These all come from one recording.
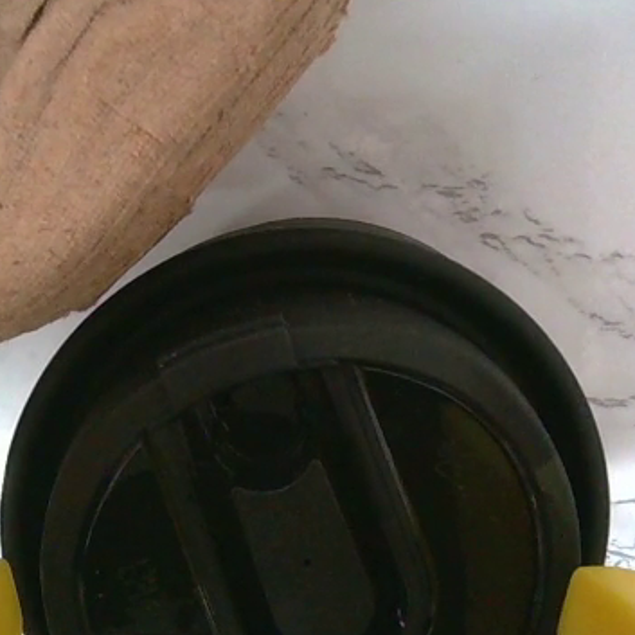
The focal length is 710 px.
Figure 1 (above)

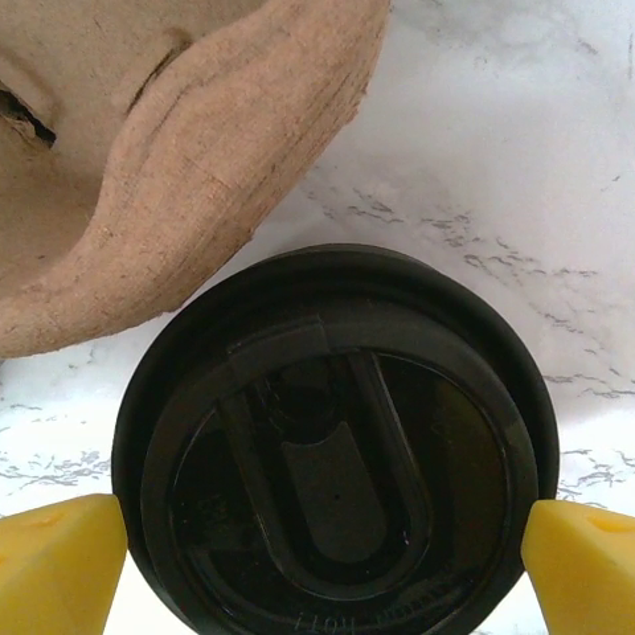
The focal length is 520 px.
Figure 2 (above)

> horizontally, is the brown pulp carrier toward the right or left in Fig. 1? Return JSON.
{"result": "left"}
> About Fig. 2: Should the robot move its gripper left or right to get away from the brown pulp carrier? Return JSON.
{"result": "right"}
